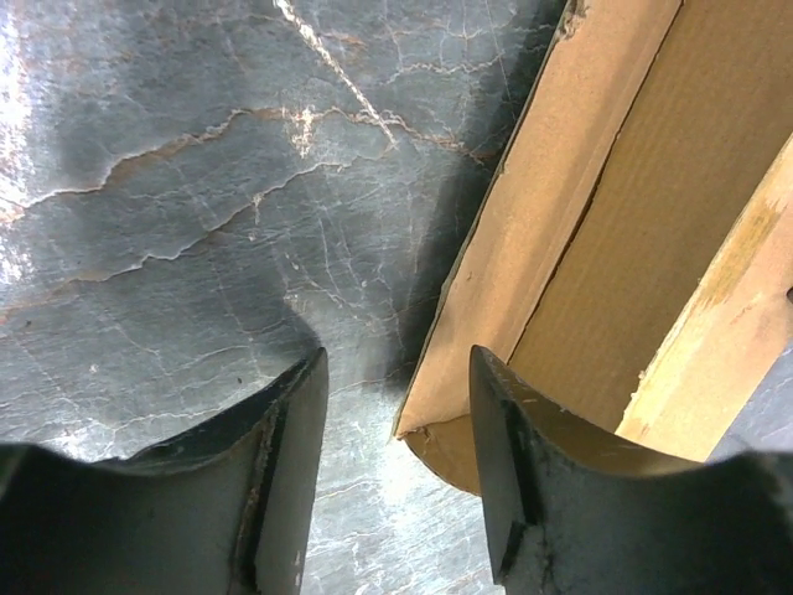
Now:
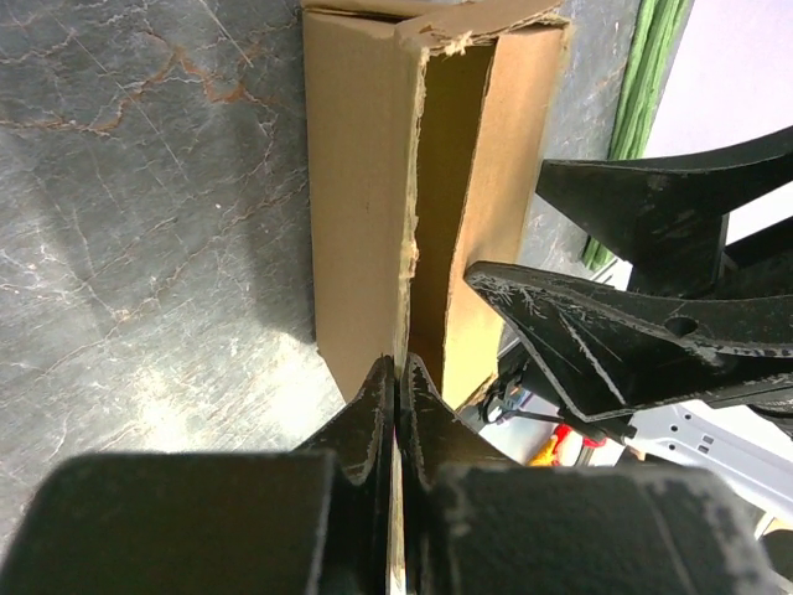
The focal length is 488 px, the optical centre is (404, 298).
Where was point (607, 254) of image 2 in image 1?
out of view
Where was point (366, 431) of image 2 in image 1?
on the gripper
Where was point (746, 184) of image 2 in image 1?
out of view
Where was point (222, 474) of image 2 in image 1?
on the gripper
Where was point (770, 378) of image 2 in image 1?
out of view
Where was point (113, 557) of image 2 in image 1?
on the gripper
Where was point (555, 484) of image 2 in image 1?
on the gripper
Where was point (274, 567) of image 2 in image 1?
on the gripper
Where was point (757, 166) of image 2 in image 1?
out of view
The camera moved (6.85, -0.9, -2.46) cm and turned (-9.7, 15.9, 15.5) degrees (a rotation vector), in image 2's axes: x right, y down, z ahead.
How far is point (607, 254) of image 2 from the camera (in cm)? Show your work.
Same point in image 1: out of view, so can't triangulate
Depth ≈ 62.7 cm
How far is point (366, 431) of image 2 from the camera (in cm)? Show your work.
Same point in image 1: it moves with the camera, so can't triangulate
Depth ≈ 8.8 cm
